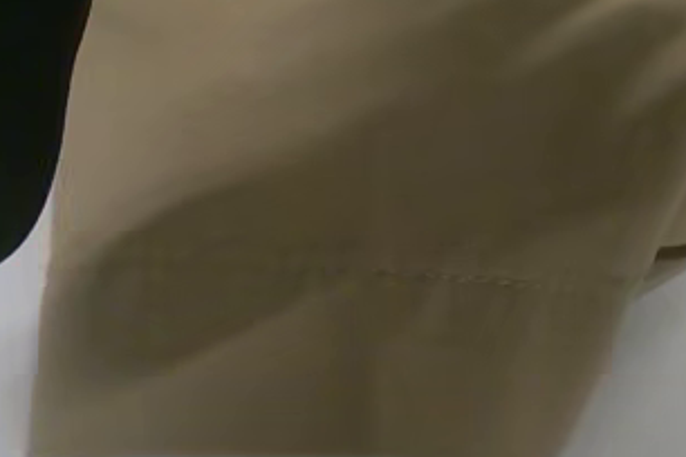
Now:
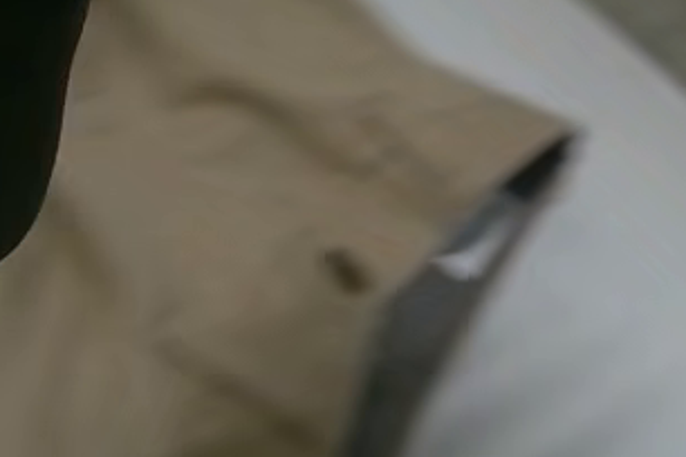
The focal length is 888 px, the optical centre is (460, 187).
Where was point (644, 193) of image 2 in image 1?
out of view
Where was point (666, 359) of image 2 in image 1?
out of view
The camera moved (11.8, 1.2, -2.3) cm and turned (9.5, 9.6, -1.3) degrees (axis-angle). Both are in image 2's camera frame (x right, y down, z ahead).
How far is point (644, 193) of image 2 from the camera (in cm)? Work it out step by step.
Match in image 1: out of view, so can't triangulate
Depth by eye: about 49.3 cm
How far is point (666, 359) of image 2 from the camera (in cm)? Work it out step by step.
Match in image 1: out of view, so can't triangulate
Depth by eye: about 38.3 cm
